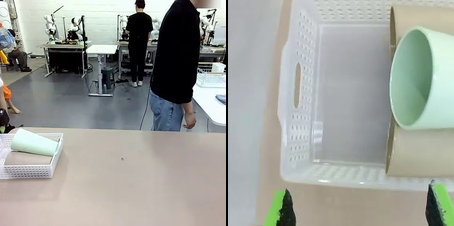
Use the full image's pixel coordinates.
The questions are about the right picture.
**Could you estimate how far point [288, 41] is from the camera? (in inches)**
The depth is 12.1in.

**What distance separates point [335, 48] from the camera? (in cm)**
That's 37.0cm.

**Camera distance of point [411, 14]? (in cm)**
Approximately 27.9cm.

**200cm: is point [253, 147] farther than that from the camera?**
nope

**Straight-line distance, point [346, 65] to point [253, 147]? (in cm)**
About 101.1cm apart.

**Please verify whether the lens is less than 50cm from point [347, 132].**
yep

